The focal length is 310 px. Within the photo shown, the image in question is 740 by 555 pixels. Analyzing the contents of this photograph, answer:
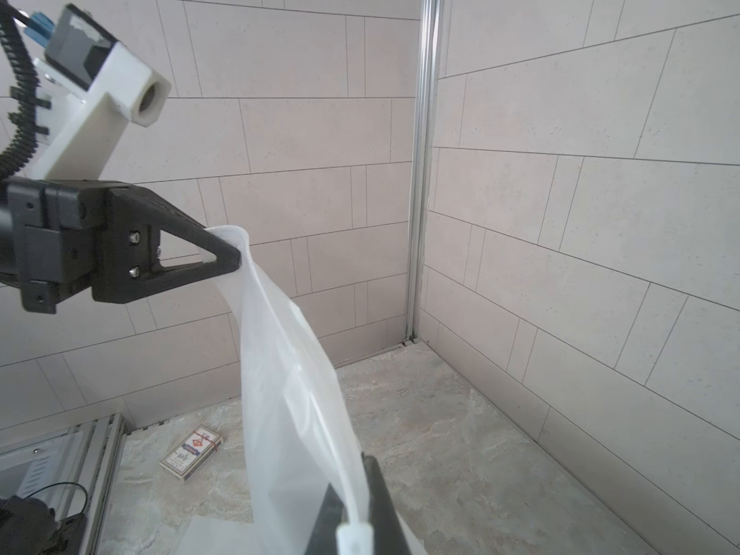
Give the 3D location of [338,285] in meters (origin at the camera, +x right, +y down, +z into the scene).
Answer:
(-0.084, 0.021, 0.788)

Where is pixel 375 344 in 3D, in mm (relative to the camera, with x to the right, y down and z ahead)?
(13, 183, 893)

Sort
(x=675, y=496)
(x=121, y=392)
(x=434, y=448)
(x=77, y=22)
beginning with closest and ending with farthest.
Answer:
(x=77, y=22), (x=675, y=496), (x=434, y=448), (x=121, y=392)

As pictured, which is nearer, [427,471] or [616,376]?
[616,376]

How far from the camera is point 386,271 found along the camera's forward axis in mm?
837

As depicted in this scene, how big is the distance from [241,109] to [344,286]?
0.418 m

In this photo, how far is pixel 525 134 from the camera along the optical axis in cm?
53.3

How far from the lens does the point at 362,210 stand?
2.480ft

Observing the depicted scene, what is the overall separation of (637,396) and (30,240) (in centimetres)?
64.4

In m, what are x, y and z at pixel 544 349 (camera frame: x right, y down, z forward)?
(0.303, 0.120, 0.556)

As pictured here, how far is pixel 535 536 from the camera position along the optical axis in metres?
0.446

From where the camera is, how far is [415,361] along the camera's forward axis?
0.794 m

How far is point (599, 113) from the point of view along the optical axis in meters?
0.438

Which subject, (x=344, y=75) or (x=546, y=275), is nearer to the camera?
(x=546, y=275)

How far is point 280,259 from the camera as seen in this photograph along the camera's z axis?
0.705 m

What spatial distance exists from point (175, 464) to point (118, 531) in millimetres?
105

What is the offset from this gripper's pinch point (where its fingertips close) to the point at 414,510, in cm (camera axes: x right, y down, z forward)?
(7.3, 28.7, 38.4)

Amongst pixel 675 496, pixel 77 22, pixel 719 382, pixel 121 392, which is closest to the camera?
pixel 77 22

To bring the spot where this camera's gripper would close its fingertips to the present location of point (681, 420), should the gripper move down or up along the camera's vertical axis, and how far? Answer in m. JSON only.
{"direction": "down", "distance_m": 0.111}

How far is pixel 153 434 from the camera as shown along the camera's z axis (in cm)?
59.4

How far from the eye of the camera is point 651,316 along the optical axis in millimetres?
415

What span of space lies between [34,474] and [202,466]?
297 millimetres

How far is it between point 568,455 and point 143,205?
687 mm

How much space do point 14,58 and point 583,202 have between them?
58.3cm

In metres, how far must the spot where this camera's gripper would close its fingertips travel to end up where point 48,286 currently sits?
0.212

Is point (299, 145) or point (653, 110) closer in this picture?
point (653, 110)

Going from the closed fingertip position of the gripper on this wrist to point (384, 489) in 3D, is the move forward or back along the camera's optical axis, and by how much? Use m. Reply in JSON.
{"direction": "back", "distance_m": 0.018}
